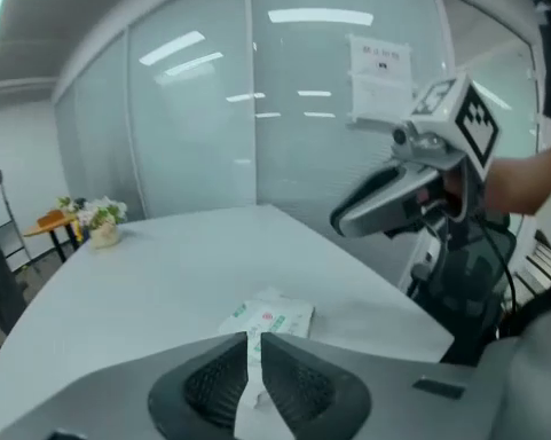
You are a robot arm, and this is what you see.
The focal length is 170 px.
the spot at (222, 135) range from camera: 1.051 m
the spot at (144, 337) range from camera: 0.219 m
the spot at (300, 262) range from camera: 0.493 m
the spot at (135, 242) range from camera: 0.564 m
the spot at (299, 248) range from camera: 0.579 m
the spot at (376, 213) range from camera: 0.144 m
